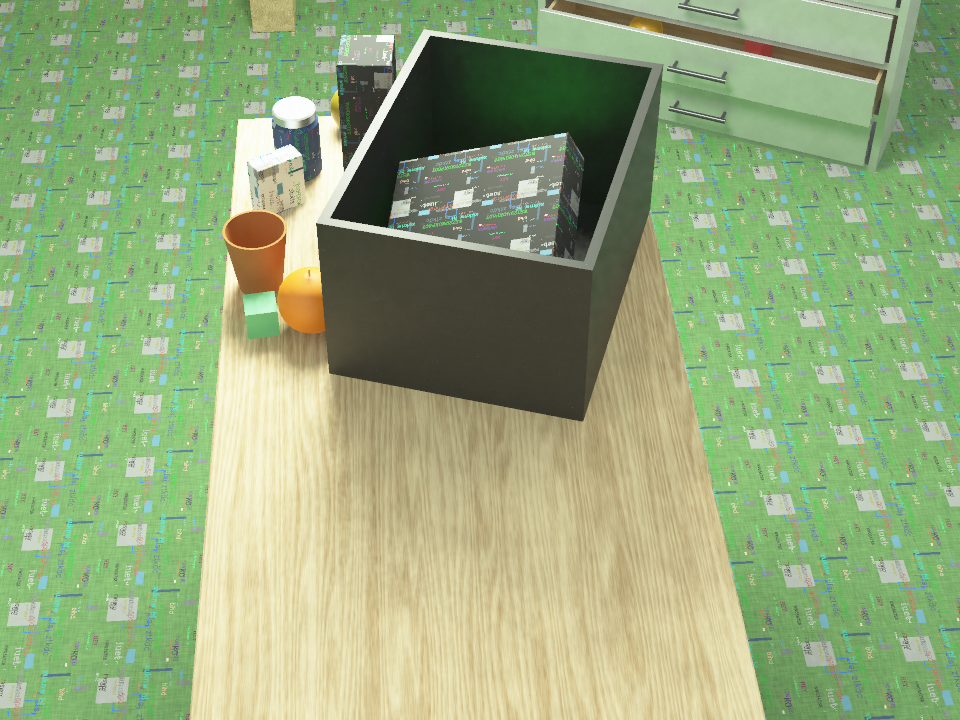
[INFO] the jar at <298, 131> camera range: 6.8 feet.
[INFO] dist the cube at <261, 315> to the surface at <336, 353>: 0.4 feet.
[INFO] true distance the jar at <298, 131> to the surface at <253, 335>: 1.0 feet.
